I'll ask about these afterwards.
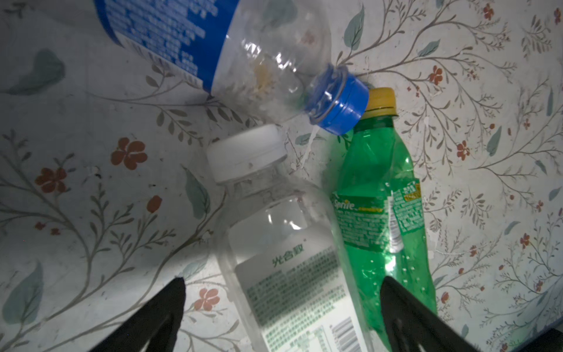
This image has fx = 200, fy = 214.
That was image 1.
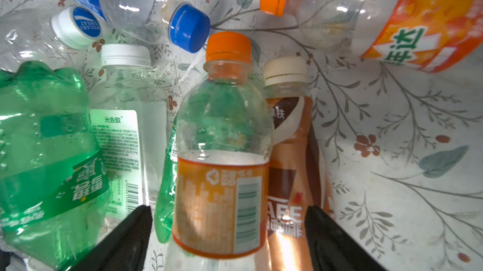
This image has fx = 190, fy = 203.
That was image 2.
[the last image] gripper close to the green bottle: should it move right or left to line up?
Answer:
Left.
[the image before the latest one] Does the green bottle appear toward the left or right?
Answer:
Right.
